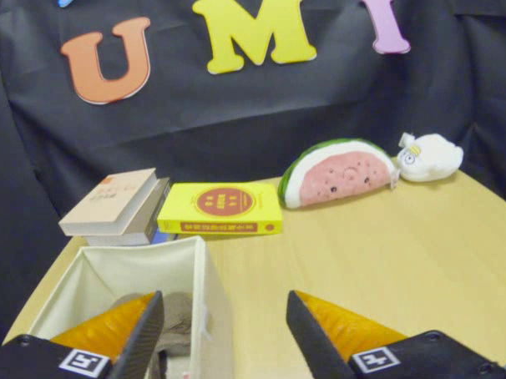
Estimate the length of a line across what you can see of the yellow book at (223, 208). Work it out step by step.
Real size ≈ 26.1 cm
Endpoints: (161, 208), (280, 208)
Size in pixels = 280 - 161 = 119 px
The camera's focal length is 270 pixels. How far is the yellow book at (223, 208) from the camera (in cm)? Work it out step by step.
Distance from the camera = focal length · real size / size in pixels = 270 · 26.1 / 119 = 59.2 cm
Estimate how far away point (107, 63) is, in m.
0.762
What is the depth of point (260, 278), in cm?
42.9
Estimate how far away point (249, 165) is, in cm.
90.8
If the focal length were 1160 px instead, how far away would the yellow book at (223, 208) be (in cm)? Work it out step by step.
Distance from the camera = focal length · real size / size in pixels = 1160 · 26.1 / 119 = 254.4 cm
